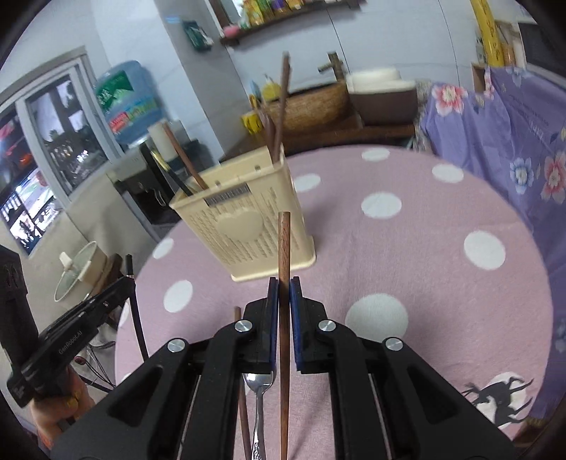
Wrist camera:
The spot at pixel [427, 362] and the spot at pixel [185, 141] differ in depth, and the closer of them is the spot at pixel [427, 362].
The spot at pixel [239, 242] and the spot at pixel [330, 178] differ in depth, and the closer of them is the spot at pixel [239, 242].
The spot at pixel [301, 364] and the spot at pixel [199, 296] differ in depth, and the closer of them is the spot at pixel [301, 364].
